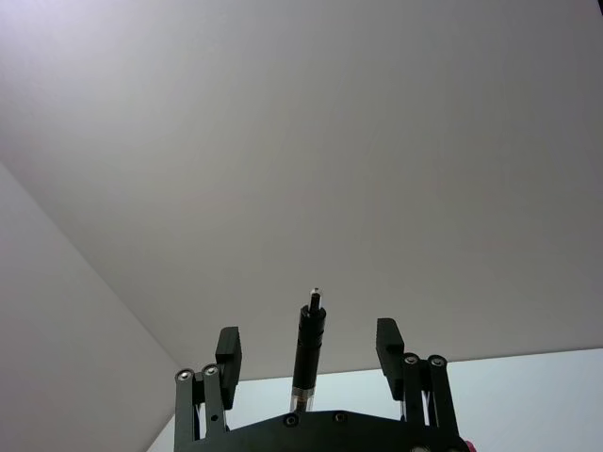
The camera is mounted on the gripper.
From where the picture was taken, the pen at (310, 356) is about 0.161 m away.
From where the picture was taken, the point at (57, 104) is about 0.630 m away.
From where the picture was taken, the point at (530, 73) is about 0.349 m away.
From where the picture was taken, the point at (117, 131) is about 0.609 m away.
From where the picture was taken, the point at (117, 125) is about 0.602 m away.
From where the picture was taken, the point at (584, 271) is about 0.426 m away.
